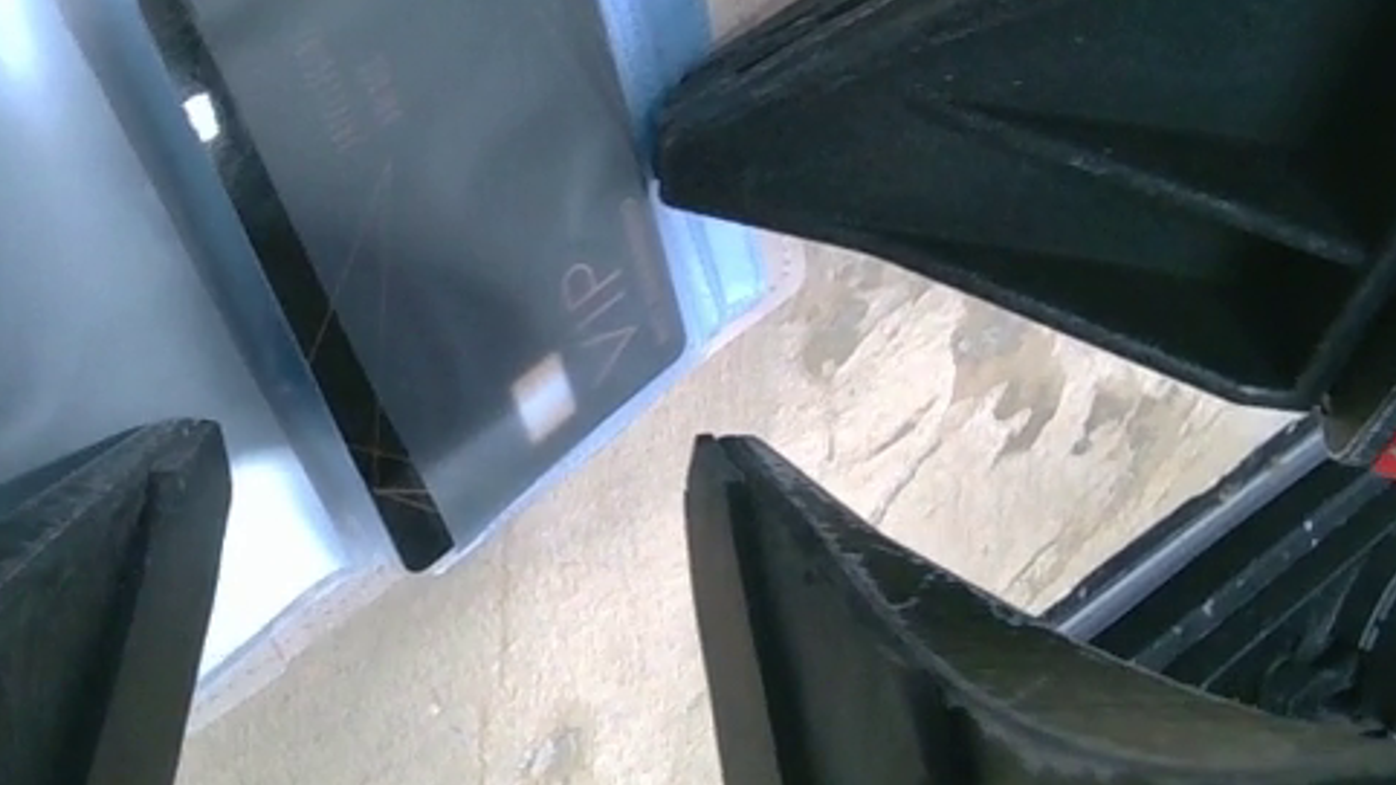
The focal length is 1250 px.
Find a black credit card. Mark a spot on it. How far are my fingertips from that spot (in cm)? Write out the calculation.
Where the fingertips would meet: at (453, 456), depth ≈ 14.8 cm
Black credit card: at (377, 30), depth ≈ 14.4 cm
Ahead = object depth - fingertip depth = 14.4 - 14.8 = -0.4 cm
Right of the fingertips ≈ -0.9 cm
Down from the fingertips ≈ -5.0 cm
Straight-line distance = √(ahead² + right² + down²) = √((-0.4)² + (-0.9)² + (-5.0)²) = 5.1 cm
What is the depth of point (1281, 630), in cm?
33.8
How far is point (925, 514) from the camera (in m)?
0.251
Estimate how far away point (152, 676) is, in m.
0.113
